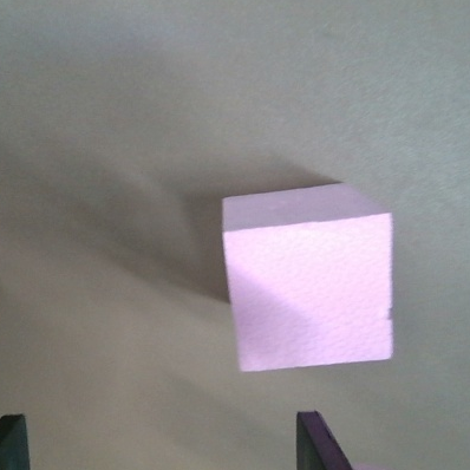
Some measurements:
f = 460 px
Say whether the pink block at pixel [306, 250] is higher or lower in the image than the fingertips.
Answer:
Higher
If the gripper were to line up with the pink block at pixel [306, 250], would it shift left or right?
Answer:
Right
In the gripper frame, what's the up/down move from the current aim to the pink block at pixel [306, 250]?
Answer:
Up: 60mm
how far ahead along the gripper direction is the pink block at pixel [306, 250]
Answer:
6mm
